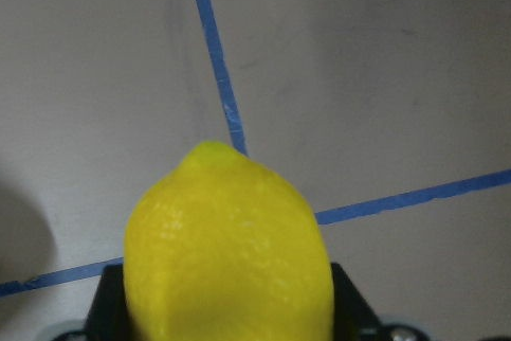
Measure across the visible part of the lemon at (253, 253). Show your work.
Actual span ≈ 5.6 cm
Edge pixels: (125, 253), (326, 253)
Span in pixels = 326 - 125 = 201 px
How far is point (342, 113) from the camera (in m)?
0.34
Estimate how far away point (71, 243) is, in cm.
36.9
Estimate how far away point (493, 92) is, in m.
0.34
